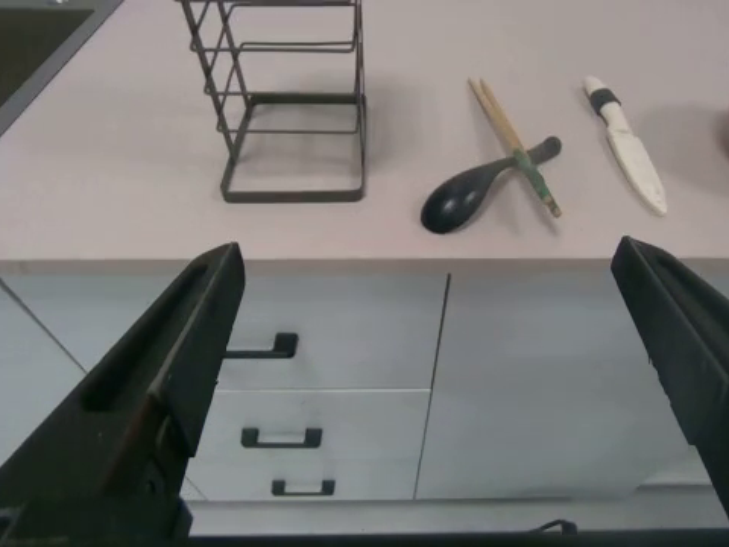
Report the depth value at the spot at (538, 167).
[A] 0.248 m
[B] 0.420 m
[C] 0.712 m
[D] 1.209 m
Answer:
[B]
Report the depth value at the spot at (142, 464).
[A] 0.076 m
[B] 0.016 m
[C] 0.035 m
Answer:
[A]
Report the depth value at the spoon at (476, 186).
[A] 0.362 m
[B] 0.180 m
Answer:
[A]
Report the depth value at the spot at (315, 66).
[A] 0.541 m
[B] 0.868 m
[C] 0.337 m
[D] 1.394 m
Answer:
[A]
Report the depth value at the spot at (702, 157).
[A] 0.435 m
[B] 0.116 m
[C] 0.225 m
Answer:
[A]
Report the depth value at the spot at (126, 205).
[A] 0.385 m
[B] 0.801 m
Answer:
[A]
